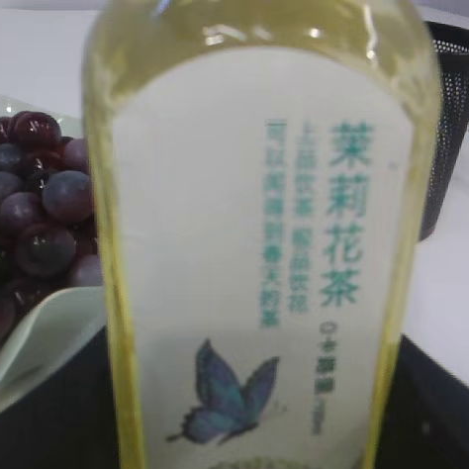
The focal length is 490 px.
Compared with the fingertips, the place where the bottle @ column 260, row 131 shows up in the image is higher.
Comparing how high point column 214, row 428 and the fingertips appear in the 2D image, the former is lower.
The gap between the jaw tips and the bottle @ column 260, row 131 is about 2.6 in.
